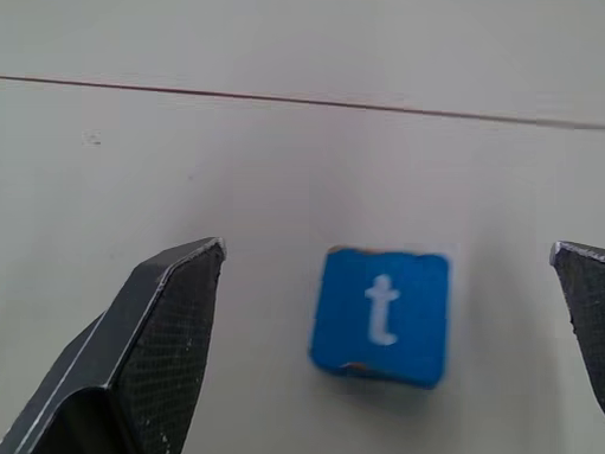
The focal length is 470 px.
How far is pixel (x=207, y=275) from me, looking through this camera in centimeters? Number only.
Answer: 9.0
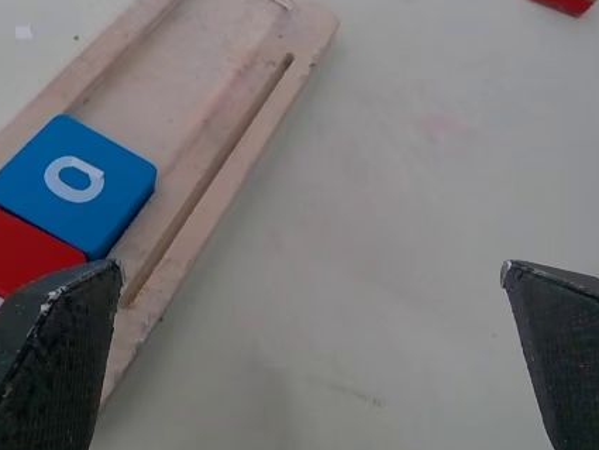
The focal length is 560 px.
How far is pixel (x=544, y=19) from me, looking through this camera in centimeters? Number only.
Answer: 25.1
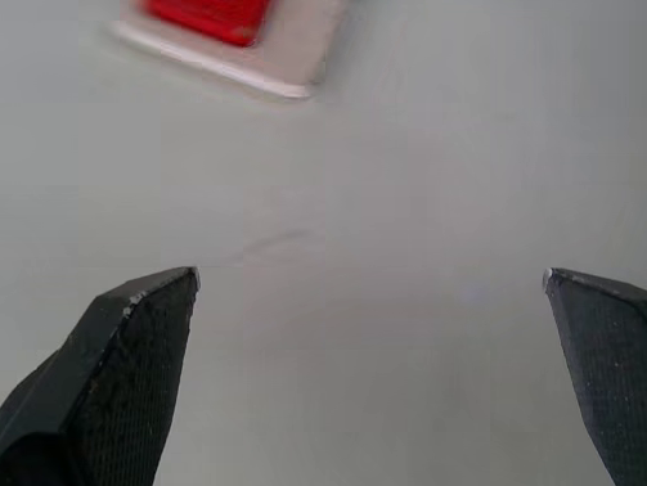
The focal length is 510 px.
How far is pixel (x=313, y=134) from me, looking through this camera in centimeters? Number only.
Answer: 13.6
